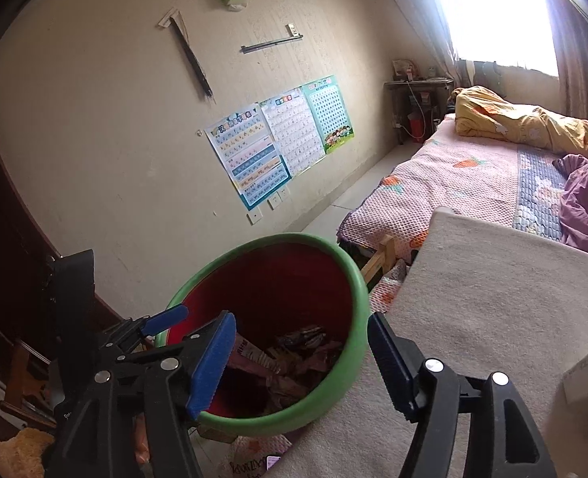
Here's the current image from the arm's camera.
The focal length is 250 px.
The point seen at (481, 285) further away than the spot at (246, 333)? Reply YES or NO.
NO
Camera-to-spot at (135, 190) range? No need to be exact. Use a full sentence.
By my estimate, the spot at (135, 190) is 1051 millimeters from the camera.
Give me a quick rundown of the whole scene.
A black gripper with blue parts is reaching toward a round tub with a green rim and dark red inside, which holds some crumpled items. A grey surface is on the right, with a bed and a bright window behind it. Learning charts are stuck on the plain wall to the left.
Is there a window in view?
Yes, there's a bright window at the top right.
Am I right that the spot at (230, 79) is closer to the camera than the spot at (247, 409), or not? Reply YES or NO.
NO
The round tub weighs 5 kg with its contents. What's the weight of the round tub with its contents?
5 kg
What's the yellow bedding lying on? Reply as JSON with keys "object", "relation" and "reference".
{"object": "yellow bedding", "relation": "on", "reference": "bed"}
